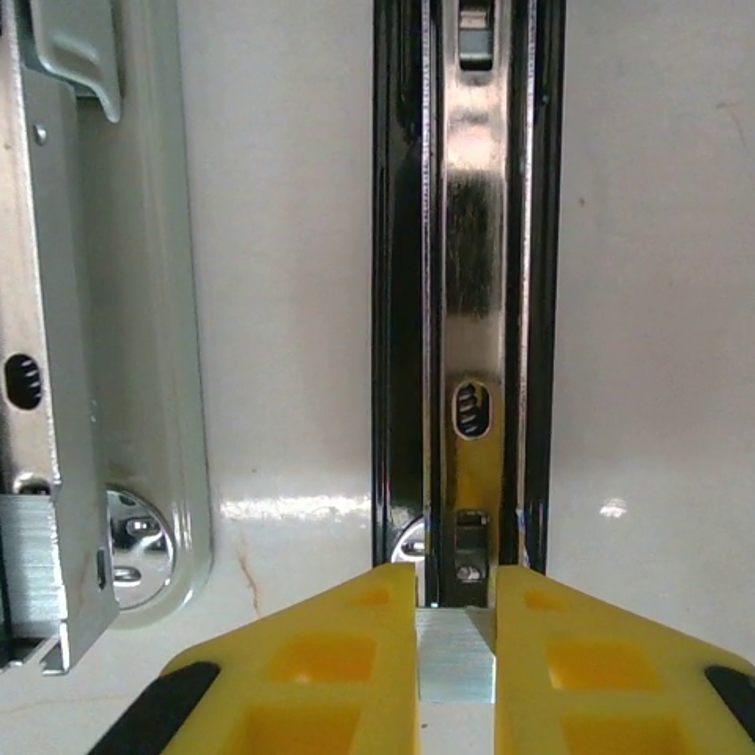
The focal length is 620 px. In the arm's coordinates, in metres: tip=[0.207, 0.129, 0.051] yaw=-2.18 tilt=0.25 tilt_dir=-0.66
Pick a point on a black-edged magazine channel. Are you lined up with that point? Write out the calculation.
Black-edged magazine channel: at (469, 301)
Spot straight below the gripper: (459, 572)
Offset right in the image ≈ 0.001 m
Offset up in the image ≈ 0.044 m
Image right, in the arm's axes = (cos(yaw), sin(yaw)) = (cos(-2.18), sin(-2.18)) = (-0.572, -0.820)
Image up, in the arm's axes = (-sin(yaw), cos(yaw)) = (0.820, -0.572)
Move = offset right × image right + offset up × image up = 0.001 × (-0.572, -0.820) + 0.044 × (0.820, -0.572) = (0.036, -0.026) m
Target = tip + move = (0.207, 0.129) + (0.036, -0.026) = (0.243, 0.103) m
Distance to move = √(0.036² + (-0.026)²) = 0.044 m
Lined up (within 0.02 m)? 0.044 ≥ 0.02, so no
